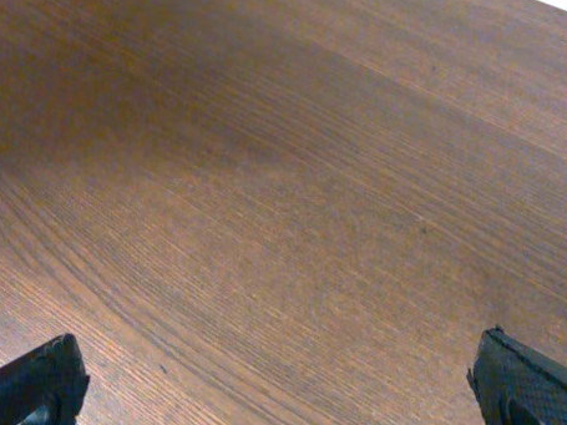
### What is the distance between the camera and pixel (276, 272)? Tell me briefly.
The camera is 27.9 cm from pixel (276, 272).

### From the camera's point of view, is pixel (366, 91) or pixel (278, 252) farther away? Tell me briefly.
Pixel (366, 91) is the more distant one.

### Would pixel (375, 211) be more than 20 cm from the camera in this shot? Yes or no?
yes

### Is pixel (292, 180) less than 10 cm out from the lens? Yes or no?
no

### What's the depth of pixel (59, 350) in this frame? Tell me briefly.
8.6 cm or so.

